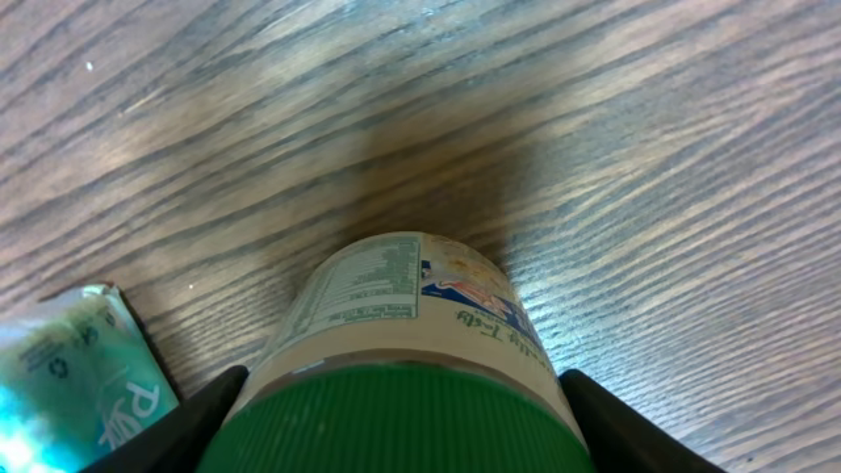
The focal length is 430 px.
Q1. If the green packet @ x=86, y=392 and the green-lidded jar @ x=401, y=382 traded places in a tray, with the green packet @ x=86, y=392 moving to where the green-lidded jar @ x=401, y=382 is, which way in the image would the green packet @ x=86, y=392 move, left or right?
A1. right

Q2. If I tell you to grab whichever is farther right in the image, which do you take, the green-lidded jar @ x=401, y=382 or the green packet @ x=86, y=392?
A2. the green-lidded jar

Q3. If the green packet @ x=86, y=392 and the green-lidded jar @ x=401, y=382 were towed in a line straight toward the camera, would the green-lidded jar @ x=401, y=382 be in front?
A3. yes

